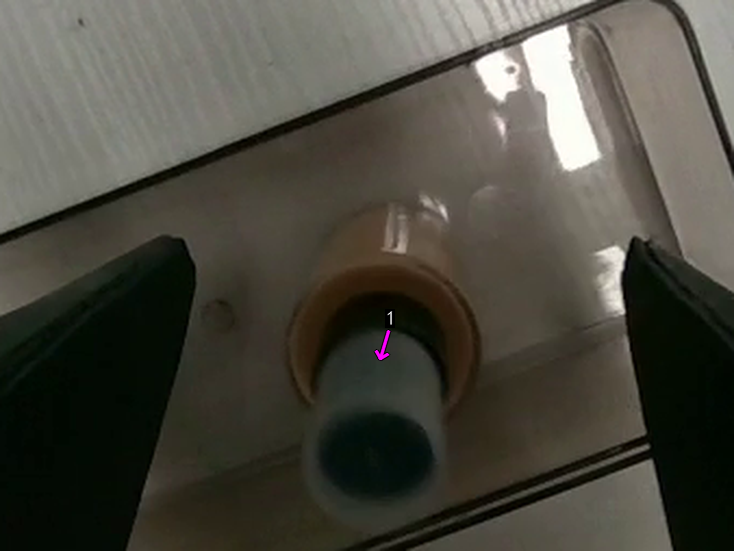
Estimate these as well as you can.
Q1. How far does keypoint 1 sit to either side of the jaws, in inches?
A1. For keypoint 1: 0.1 in left.

